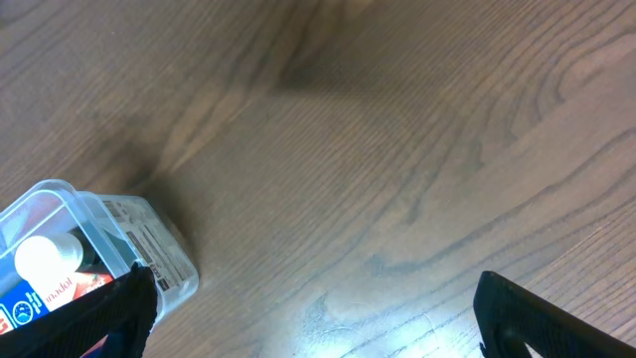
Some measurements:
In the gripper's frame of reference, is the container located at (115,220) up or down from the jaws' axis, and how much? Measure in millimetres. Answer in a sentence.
The gripper's vertical error to the container located at (115,220), expressed in its own frame, is 59 mm down.
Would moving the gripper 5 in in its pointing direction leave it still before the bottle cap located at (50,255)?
no
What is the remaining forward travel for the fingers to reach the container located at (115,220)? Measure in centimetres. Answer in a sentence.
Depth-wise, along the approach, the container located at (115,220) lies in front of the fingers by 13.5 cm.
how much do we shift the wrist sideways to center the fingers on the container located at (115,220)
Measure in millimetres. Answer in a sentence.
The horizontal offset in the image from the tool tip to the container located at (115,220) is 152 mm to the left.
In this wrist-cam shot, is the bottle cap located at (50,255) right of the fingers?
no
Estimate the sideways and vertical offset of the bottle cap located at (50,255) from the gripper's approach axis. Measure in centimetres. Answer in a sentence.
The sideways and vertical offset from the gripper's axis to the bottle cap located at (50,255) is 16.5 cm to the left and 5.5 cm down.
